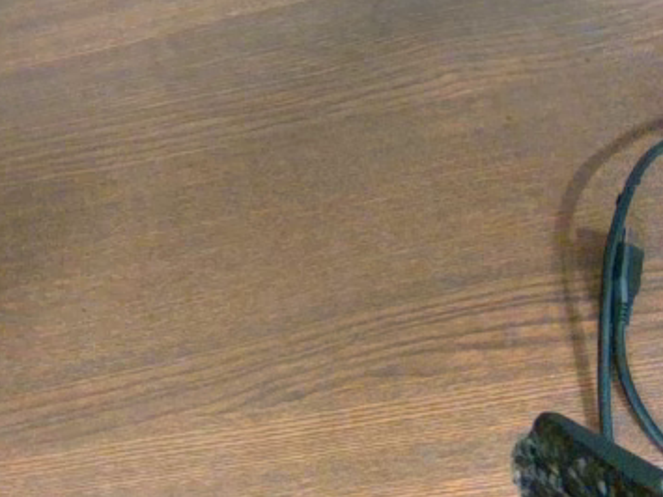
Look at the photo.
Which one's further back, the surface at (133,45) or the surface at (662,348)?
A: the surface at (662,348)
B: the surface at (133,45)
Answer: B
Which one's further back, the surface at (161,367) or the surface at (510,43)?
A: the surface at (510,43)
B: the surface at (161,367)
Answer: A
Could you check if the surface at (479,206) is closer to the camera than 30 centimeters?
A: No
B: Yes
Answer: A
